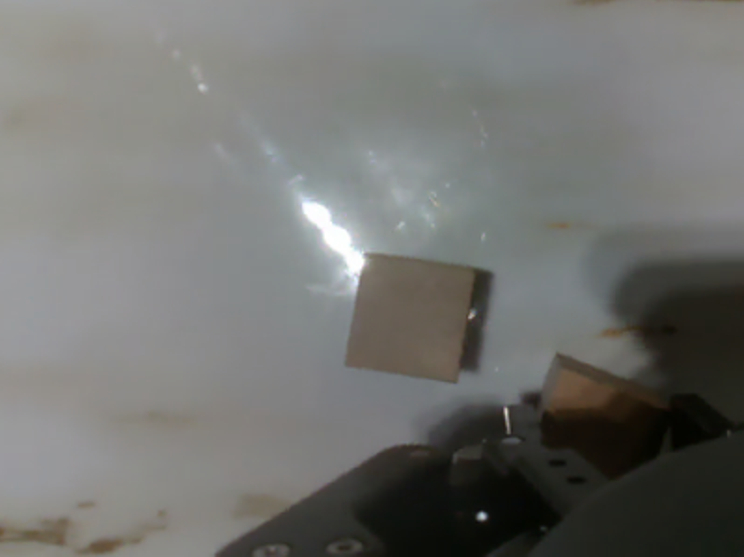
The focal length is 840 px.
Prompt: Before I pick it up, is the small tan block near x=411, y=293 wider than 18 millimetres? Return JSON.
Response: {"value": true}

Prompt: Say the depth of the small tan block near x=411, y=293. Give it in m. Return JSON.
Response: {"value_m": 0.211}

